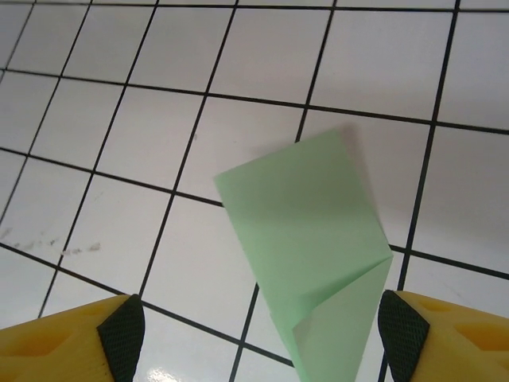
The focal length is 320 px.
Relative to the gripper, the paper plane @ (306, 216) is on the right.
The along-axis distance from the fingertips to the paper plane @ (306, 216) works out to 0.148 meters.
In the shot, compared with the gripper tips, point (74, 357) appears lower.
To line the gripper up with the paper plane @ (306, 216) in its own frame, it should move 0.039 meters to the right and 0.054 meters down.
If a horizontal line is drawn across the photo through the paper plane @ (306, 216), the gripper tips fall below it.
